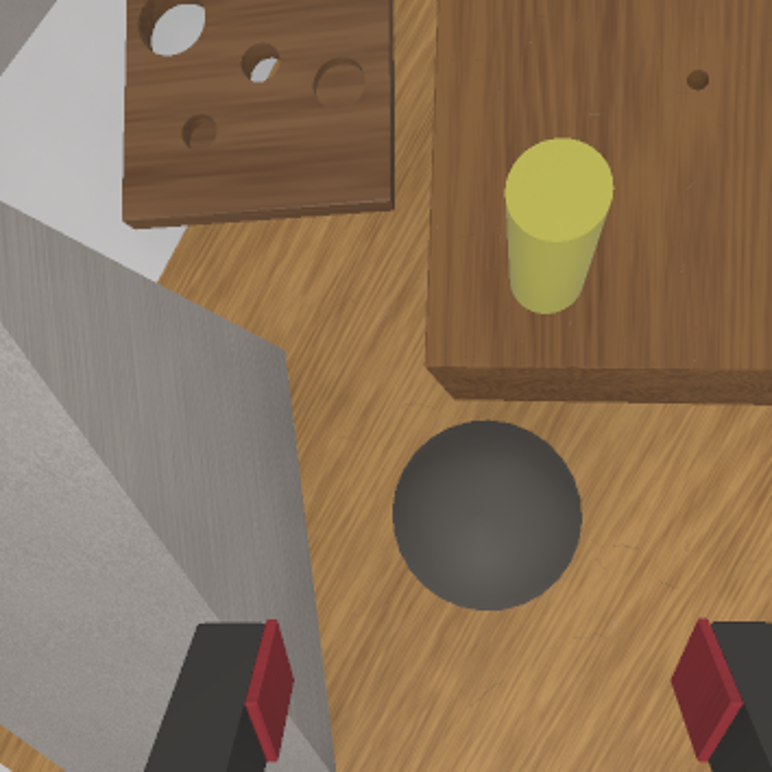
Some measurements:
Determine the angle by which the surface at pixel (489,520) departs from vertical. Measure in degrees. 84
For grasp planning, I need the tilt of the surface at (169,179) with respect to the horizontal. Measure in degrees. 0
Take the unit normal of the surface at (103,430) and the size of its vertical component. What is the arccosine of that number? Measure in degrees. 90
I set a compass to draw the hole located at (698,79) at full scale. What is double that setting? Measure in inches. 0.2
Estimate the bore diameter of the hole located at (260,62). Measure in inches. 0.6
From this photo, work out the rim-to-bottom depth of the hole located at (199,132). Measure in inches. 0.2
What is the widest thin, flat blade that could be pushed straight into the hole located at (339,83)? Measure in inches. 0.8
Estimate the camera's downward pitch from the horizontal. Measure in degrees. 75
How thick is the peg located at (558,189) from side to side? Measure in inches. 0.7
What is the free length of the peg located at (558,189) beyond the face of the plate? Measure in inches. 1.8
